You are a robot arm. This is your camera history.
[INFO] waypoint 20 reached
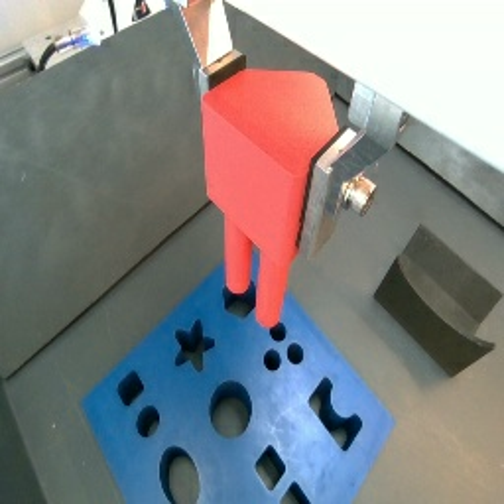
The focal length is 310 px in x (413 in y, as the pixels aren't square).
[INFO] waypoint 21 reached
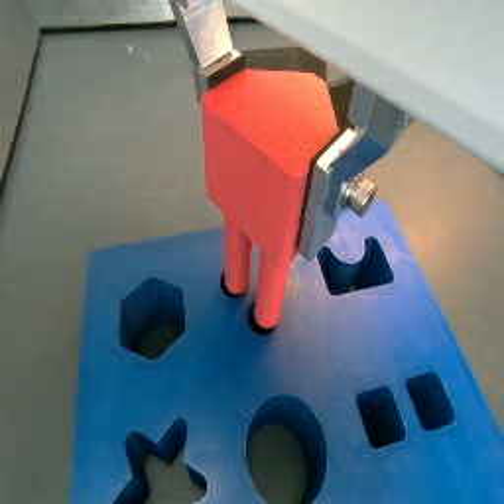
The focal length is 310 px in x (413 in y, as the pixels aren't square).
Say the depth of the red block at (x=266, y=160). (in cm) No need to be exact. 11
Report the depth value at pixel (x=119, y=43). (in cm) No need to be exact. 43
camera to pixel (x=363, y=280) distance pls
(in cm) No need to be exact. 26
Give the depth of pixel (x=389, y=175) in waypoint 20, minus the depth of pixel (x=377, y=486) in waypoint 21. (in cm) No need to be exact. 38
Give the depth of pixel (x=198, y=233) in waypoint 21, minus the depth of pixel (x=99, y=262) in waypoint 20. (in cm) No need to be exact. -17
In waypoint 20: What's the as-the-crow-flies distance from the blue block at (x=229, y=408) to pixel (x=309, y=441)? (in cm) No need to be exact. 10
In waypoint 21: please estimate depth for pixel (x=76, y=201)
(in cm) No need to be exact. 30
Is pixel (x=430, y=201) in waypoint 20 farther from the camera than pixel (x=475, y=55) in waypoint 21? Yes.
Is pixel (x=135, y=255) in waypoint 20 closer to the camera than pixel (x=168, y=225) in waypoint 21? No.
